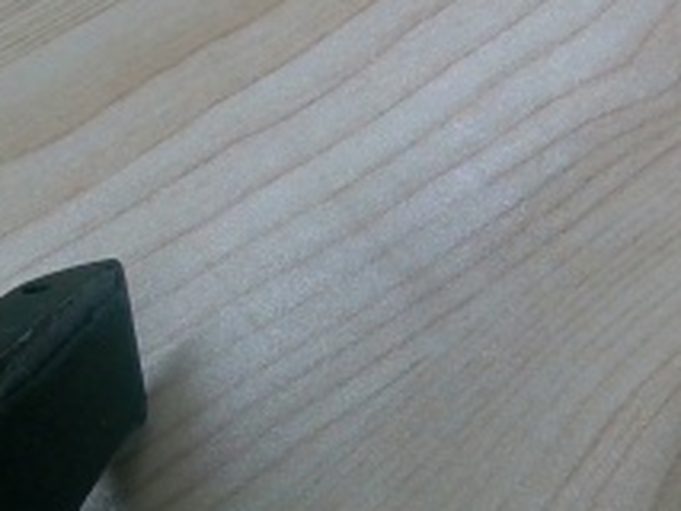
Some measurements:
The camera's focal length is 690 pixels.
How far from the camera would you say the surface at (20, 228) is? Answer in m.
Approx. 0.113 m.
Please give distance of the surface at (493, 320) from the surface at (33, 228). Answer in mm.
Approx. 72 mm.
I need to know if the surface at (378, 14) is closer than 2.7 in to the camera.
No.
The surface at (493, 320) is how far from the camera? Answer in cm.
Approx. 9.9 cm.
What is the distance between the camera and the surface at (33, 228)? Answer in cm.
Approx. 11.2 cm.
